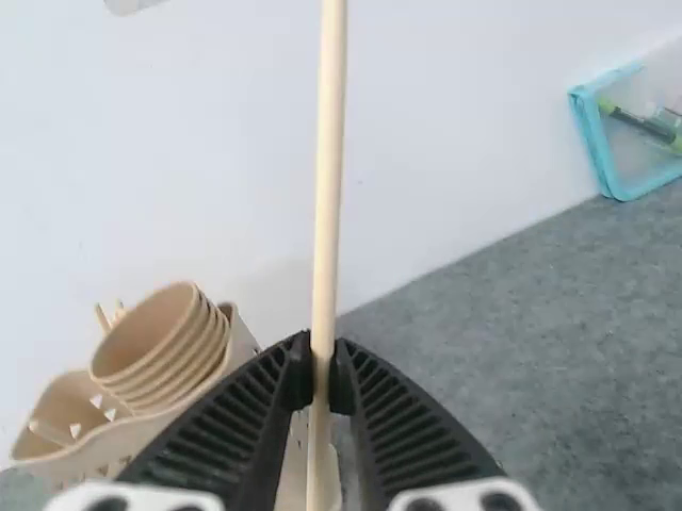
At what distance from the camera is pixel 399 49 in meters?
0.411

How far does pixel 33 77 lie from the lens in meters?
0.371

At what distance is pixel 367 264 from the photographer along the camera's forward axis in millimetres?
497

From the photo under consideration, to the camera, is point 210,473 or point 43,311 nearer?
point 210,473

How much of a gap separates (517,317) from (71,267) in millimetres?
404

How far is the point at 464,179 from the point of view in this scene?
47.2 cm

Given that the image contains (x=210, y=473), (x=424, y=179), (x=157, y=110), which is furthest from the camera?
(x=424, y=179)

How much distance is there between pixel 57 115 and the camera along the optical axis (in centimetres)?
38.7

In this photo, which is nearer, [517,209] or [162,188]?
[162,188]

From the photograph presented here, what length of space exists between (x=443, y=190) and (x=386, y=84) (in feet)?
0.384

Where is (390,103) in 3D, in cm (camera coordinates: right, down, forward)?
(3.5, -13.5, 42.7)

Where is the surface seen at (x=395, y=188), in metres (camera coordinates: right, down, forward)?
(0.043, -0.065, 0.465)

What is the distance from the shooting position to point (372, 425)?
9.5 cm

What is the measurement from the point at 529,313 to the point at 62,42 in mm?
424

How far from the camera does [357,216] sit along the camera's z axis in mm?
471

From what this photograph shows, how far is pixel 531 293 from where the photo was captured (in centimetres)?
41.5

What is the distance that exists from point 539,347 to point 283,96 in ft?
0.959
